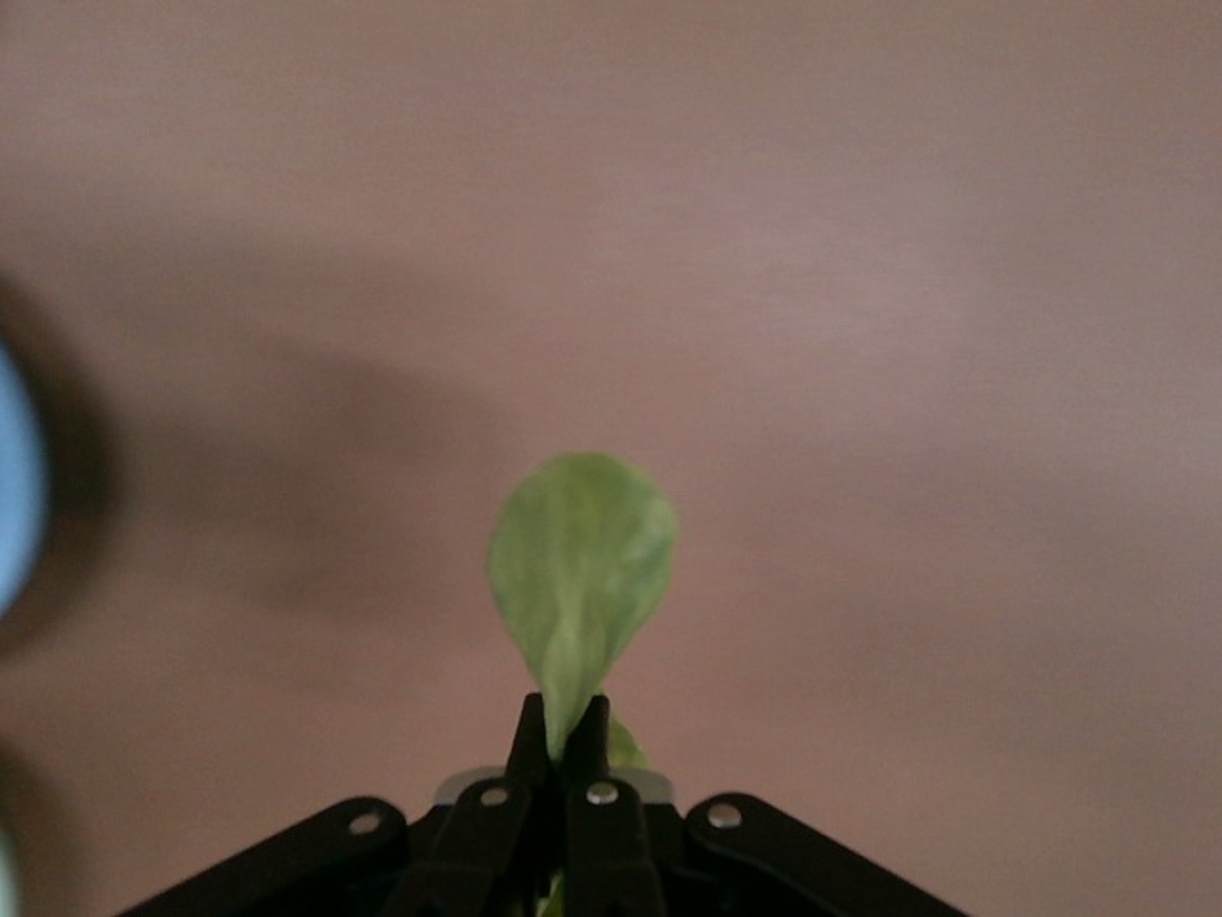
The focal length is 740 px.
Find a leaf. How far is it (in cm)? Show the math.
Pixel: (583, 539)
Endpoints: (491, 547), (631, 636)
Apparent span = √((631 − 491)² + (636 − 547)²) = 166 px
Actual span ≈ 3.7 cm
Depth = focal length × actual span / apparent span = 740 × 3.7 / 166 = 16.5 cm
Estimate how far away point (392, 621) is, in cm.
32.6
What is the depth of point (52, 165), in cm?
26.5
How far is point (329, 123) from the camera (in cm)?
27.2
